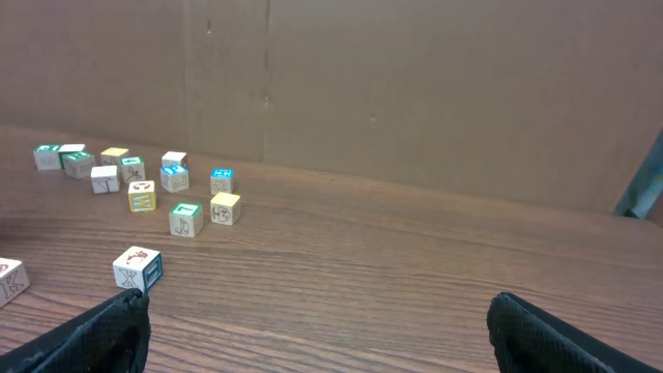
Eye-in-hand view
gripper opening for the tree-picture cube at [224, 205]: 37 mm
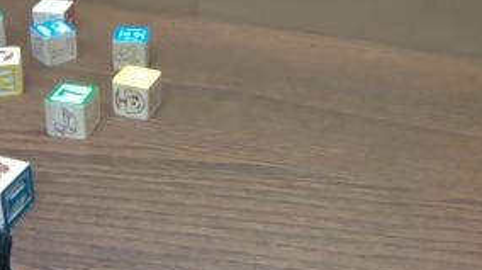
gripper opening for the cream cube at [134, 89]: 37 mm
